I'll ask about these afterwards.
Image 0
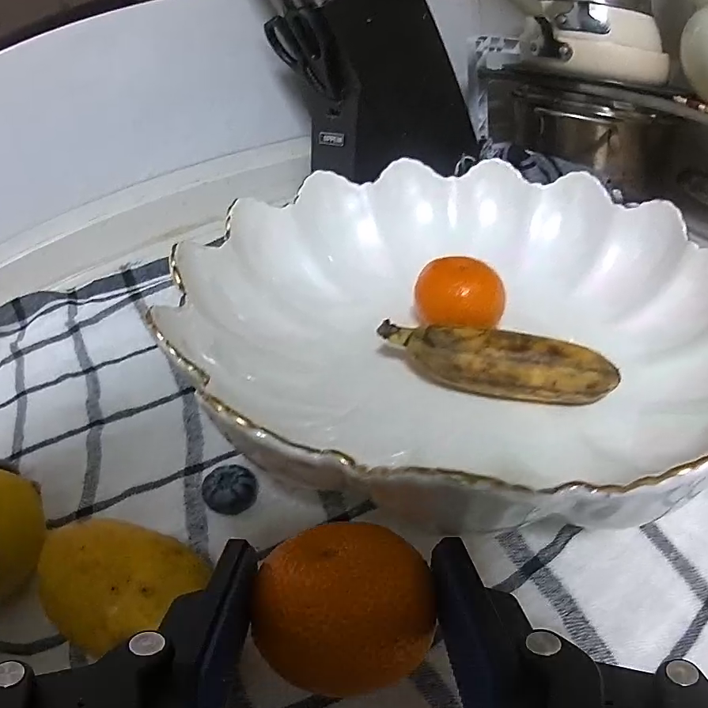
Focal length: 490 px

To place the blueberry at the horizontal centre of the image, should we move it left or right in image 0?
Right
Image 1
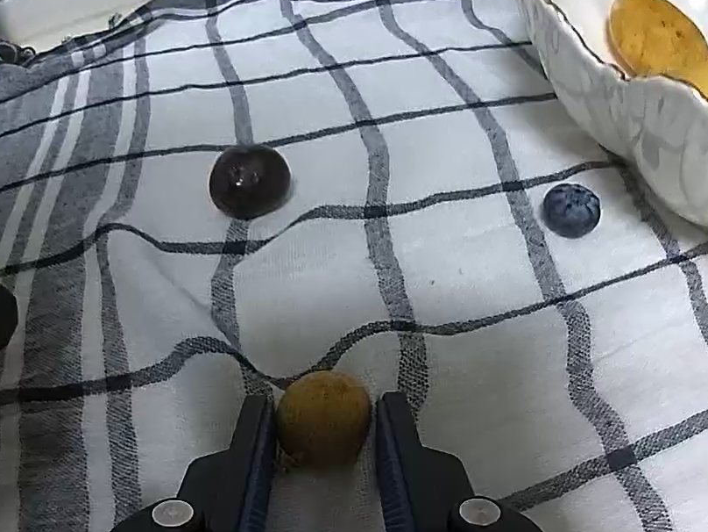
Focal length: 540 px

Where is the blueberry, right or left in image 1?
Right
